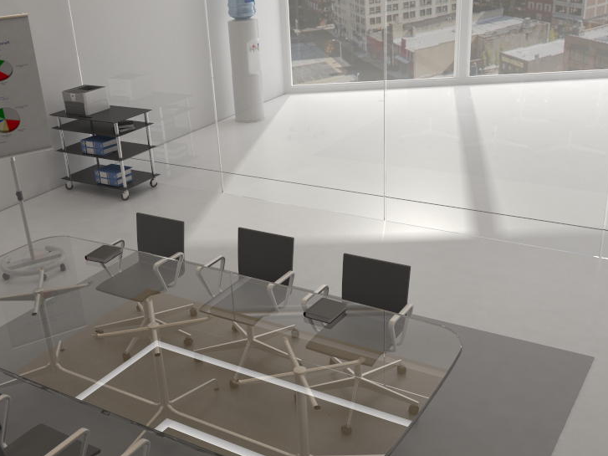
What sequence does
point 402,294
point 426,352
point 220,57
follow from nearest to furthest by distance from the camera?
point 426,352 → point 402,294 → point 220,57

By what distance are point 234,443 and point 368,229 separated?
4.00m

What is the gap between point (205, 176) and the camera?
7.89 meters

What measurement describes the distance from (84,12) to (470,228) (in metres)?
4.68

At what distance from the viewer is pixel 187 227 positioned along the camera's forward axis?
7022mm

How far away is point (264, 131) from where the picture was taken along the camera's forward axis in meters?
7.29

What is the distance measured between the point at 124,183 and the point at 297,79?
7.19 feet

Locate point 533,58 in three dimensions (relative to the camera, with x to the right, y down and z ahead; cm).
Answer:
(174, -128, 576)

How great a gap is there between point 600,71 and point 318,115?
2447 millimetres

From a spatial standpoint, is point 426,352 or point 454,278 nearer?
point 426,352

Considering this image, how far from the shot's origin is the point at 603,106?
5.62m

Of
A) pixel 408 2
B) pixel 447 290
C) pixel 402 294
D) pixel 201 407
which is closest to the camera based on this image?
pixel 201 407

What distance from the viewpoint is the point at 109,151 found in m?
7.81

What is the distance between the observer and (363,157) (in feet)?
22.4

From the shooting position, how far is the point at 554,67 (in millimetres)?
5705

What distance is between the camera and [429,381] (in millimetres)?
3302

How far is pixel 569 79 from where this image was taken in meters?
5.68

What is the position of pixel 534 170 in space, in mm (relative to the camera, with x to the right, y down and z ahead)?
(1848, -460, 6056)

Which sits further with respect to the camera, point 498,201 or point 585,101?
point 498,201

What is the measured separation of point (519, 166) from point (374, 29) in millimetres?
1662

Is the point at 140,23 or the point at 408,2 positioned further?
the point at 140,23

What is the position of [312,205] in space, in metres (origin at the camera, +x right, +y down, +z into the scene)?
(0.08, -0.22, 7.31)

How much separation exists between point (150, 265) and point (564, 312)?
114 inches
